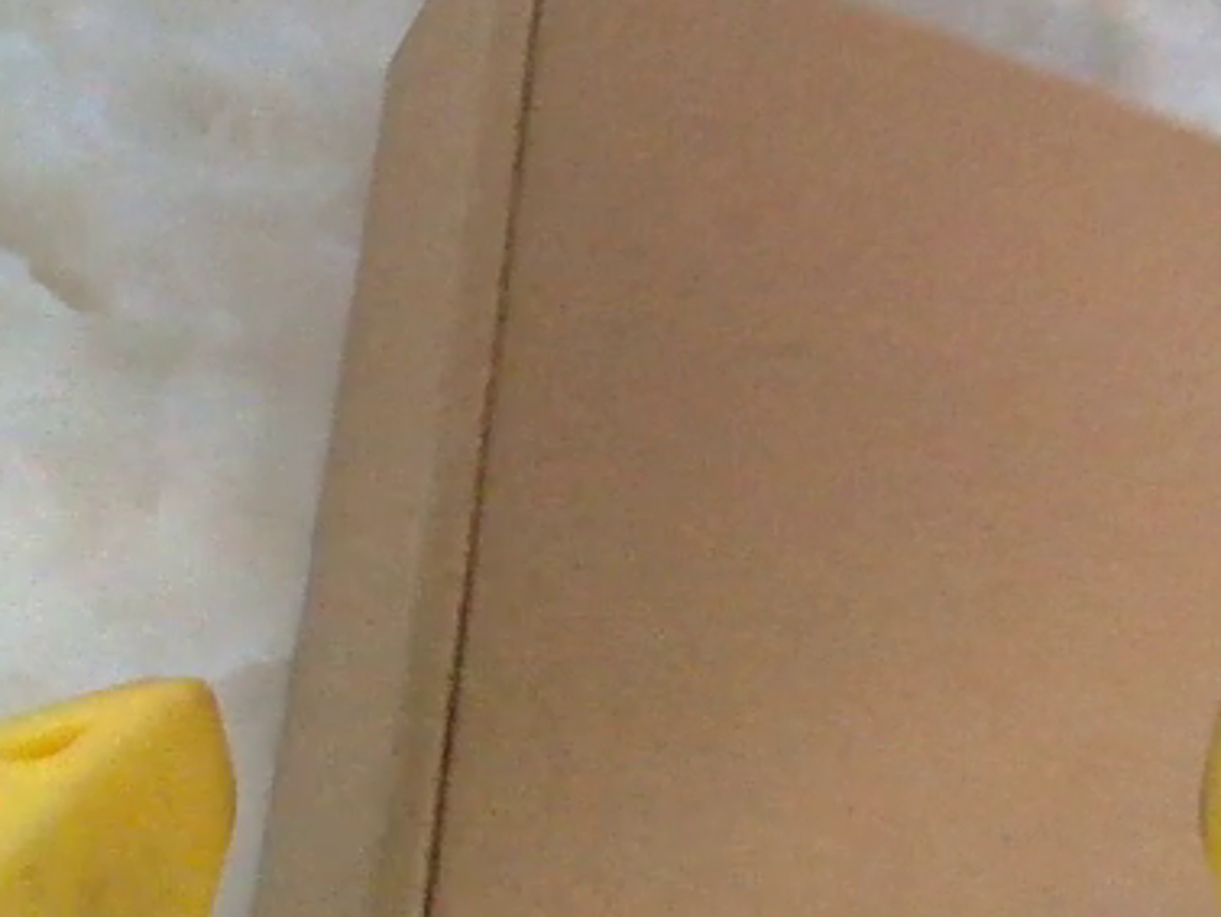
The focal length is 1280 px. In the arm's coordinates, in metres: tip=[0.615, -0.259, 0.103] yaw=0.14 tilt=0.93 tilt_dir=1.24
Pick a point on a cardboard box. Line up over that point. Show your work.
Cardboard box: at (863, 419)
Going straight down, the gripper lands at: (555, 747)
Error right in the picture ~ 0.035 m
Error up in the picture ~ 0.034 m
Picture right, in the arm's axes = (cos(yaw), sin(yaw)) = (cos(0.14), sin(0.14)) = (0.990, 0.140)
Picture up, in the arm's axes = (-sin(yaw), cos(yaw)) = (-0.140, 0.990)
Move = error right * picture right + error up * picture up = 0.035 * (0.990, 0.140) + 0.034 * (-0.140, 0.990) = (0.030, 0.039) m
Goal = tip + move = (0.615, -0.259) + (0.030, 0.039) = (0.645, -0.220) m
Length of the move = sqrt(0.030**2 + 0.039**2) = 0.049 m
Already lined up (within 0.02 m)? 0.049 >= 0.02, so no
